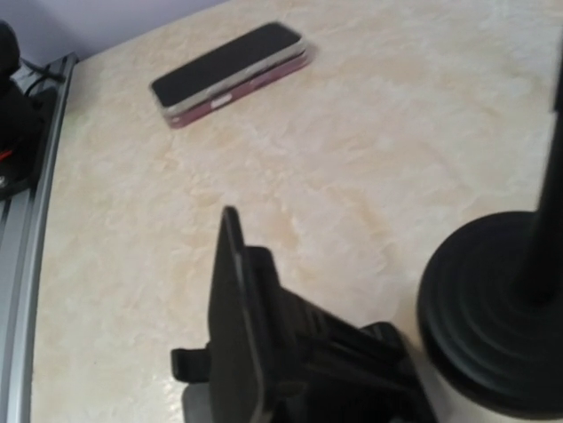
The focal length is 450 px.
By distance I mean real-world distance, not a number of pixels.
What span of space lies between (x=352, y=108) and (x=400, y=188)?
9.9cm

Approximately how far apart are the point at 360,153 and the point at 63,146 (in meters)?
0.307

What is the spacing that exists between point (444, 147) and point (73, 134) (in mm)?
366

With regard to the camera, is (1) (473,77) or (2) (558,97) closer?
(2) (558,97)

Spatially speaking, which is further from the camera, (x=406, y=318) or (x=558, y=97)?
(x=406, y=318)

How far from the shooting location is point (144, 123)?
1.388 feet

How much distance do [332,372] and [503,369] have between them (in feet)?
0.302

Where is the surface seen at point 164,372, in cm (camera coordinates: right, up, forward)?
(-6.5, -8.9, 23.8)

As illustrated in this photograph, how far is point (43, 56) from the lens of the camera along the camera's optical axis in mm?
618

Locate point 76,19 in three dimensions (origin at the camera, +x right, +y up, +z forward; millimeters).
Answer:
(-298, 279, 596)

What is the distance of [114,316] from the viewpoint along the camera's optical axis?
0.273m

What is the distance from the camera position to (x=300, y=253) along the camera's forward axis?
27.2 centimetres

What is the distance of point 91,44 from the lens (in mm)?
627

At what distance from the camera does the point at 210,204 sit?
321mm

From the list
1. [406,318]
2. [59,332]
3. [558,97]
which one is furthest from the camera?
[59,332]

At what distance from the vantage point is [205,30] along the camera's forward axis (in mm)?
542

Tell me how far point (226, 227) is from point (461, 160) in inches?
8.28

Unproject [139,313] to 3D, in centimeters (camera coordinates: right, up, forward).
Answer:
(-8.8, -6.3, 27.0)

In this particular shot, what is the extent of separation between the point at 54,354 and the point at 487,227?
272mm

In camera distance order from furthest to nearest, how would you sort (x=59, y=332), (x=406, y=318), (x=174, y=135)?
(x=174, y=135)
(x=59, y=332)
(x=406, y=318)

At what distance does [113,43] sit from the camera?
635 mm

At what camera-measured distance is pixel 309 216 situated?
0.953ft

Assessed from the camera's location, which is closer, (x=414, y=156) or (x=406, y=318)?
(x=406, y=318)
